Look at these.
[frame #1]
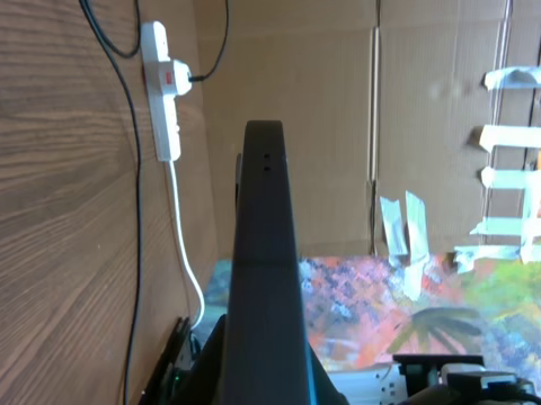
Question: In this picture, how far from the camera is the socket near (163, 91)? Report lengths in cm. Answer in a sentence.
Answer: The camera is 53.7 cm from the socket near (163, 91).

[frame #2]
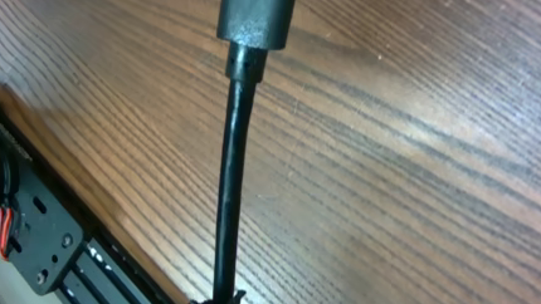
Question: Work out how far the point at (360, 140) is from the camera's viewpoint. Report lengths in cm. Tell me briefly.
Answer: 24.2 cm or so.

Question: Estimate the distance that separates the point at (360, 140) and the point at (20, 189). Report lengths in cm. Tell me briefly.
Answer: Approximately 24.5 cm.

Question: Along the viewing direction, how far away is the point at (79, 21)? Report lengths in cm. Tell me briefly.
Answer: Depth: 30.4 cm.

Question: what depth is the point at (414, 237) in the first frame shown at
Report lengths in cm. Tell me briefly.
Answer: Looks like 104.1 cm.

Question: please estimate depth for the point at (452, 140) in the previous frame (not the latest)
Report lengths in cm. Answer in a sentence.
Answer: It's 96.2 cm away.

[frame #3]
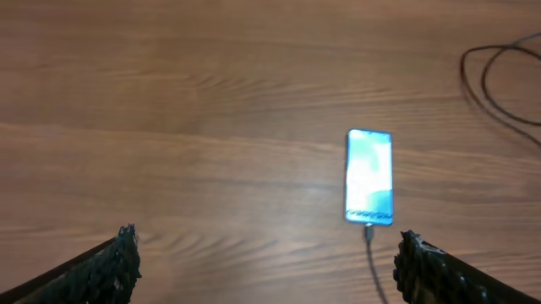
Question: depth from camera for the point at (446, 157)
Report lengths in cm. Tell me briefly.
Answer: Close to 47.8 cm.

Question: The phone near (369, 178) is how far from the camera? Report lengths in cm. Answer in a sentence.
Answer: The camera is 45.1 cm from the phone near (369, 178).

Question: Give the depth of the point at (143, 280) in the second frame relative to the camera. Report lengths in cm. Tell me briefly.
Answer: Somewhere near 27.9 cm.

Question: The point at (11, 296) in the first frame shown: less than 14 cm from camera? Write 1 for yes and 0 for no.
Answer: 0

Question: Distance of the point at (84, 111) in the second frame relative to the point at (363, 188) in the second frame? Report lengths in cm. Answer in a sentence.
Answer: I get 21.1 cm.

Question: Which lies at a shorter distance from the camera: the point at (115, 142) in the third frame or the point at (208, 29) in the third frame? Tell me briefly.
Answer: Looks like the point at (115, 142) in the third frame.

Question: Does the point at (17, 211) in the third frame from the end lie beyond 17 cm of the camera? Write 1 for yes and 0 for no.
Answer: 1

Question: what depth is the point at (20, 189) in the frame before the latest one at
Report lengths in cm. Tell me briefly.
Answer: Depth: 28.6 cm.

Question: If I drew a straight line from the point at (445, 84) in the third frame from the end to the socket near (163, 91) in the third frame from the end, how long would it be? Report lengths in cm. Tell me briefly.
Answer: Estimated: 72.2 cm.

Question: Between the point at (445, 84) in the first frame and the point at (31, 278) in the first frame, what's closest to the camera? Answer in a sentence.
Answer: The point at (31, 278) in the first frame is closest.

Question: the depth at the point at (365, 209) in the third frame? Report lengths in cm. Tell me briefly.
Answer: About 43.5 cm from the camera.

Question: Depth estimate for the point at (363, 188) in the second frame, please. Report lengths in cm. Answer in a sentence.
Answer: I'd estimate 24.0 cm.

